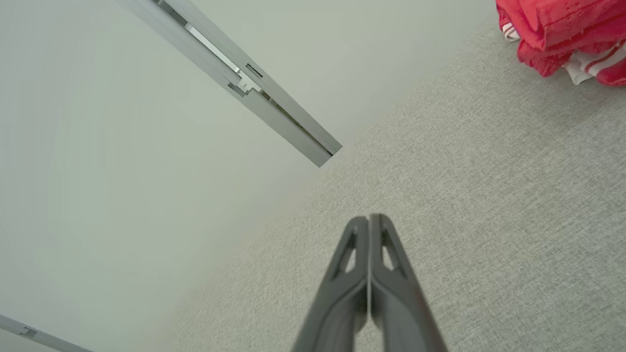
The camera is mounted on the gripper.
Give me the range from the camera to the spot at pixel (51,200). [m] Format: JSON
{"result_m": 0.852}
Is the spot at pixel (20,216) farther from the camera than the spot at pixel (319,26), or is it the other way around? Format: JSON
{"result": "spot at pixel (20,216)"}
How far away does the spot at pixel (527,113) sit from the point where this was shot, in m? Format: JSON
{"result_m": 0.234}
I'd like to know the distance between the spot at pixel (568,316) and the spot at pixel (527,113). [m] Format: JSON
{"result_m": 0.145}
